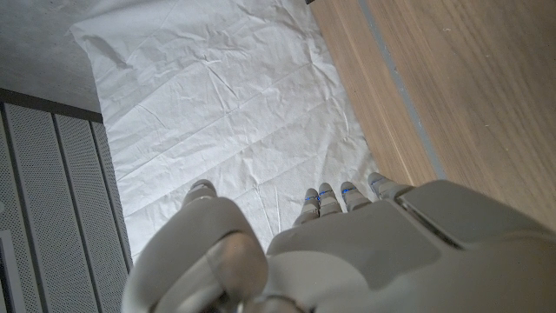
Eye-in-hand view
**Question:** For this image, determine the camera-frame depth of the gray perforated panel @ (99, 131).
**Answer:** The distance from the camera to the gray perforated panel @ (99, 131) is 56.3 inches.

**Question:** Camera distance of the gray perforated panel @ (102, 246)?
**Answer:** Relative to the camera, the gray perforated panel @ (102, 246) sits at a depth of 46.7 inches.

